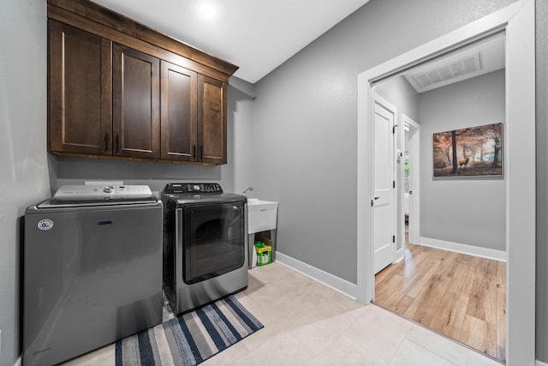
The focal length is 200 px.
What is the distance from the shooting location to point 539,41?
1.04 m

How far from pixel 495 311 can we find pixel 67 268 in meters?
3.16

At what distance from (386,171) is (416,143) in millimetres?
1626

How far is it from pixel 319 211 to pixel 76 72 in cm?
246

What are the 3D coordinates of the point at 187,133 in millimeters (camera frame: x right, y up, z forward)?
(-920, 531, 2162)

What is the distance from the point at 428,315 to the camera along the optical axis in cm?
164

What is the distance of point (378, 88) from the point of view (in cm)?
245

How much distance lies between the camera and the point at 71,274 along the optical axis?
1.21m

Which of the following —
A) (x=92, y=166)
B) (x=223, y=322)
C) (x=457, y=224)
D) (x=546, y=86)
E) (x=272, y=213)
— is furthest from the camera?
(x=457, y=224)

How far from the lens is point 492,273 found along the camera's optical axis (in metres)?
2.41

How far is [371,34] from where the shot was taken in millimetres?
1730

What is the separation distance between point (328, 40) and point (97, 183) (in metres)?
2.67

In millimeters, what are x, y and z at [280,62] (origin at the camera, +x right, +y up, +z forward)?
(82, 1545, 2590)

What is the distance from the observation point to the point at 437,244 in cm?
337

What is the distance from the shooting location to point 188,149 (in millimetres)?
2176

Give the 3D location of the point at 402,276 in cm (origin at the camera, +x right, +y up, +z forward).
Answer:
(149, -108, 235)

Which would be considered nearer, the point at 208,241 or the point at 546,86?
the point at 546,86

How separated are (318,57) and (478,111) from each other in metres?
2.74

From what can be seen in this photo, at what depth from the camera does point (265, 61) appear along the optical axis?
2.55 meters

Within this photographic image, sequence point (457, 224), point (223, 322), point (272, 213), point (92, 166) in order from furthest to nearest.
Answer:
1. point (457, 224)
2. point (272, 213)
3. point (92, 166)
4. point (223, 322)

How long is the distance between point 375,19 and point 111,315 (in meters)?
2.96

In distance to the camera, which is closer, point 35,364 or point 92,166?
point 35,364
